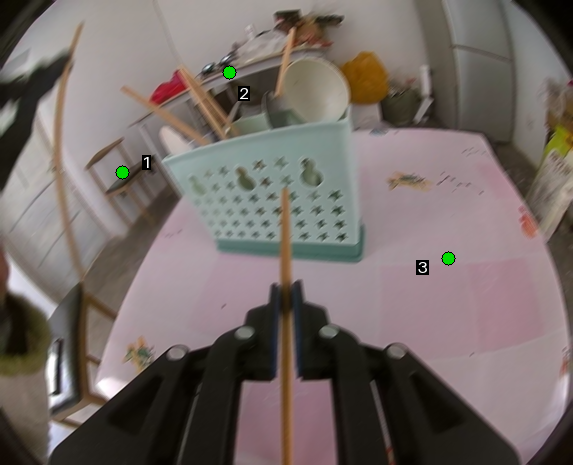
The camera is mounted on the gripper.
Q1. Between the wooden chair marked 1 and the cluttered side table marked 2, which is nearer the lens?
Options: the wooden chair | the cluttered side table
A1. the cluttered side table

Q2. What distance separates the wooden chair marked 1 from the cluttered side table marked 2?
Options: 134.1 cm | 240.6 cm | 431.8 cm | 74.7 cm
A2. 134.1 cm

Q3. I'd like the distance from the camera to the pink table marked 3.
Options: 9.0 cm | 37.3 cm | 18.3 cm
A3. 18.3 cm

